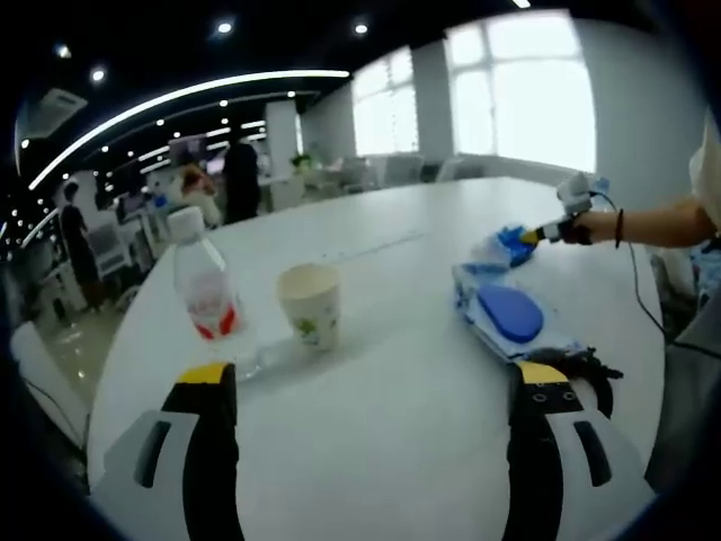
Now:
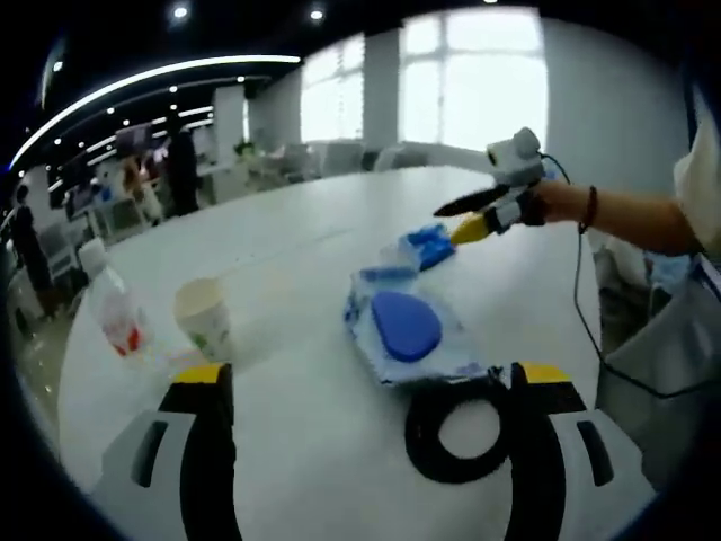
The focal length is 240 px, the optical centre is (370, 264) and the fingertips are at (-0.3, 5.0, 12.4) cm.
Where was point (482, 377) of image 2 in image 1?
[583, 352]
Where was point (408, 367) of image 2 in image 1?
[524, 346]
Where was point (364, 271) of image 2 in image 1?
[465, 265]
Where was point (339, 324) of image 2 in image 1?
[446, 314]
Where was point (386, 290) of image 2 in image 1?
[486, 282]
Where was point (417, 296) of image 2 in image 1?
[515, 288]
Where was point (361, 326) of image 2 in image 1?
[473, 312]
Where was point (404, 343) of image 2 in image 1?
[517, 325]
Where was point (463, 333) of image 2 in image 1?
[559, 318]
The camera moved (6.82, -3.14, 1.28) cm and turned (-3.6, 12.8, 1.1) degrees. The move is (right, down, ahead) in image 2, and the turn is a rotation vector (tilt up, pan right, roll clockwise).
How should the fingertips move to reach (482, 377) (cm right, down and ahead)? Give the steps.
In image 1: (583, 352)
Lens distortion: too large to triangulate
Estimated depth ≈ 18.4 cm
Right of the camera ≈ 10.3 cm
Down from the camera ≈ 10.2 cm
From the fingertips = (right, down, depth) − fingertips = (10.3, 10.2, 18.4) − (-0.3, 5.0, 12.4) = (10.6, 5.2, 6.0) cm
Is that point where the fingertips would close? no
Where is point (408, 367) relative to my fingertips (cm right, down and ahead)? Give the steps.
In image 1: (524, 346)
Lens distortion: too large to triangulate
Estimated depth ≈ 20.3 cm
Right of the camera ≈ 3.5 cm
Down from the camera ≈ 9.4 cm
From the fingertips = (right, down, depth) − fingertips = (3.5, 9.4, 20.3) − (-0.3, 5.0, 12.4) = (3.8, 4.4, 7.9) cm
Is that point where the fingertips would close? no
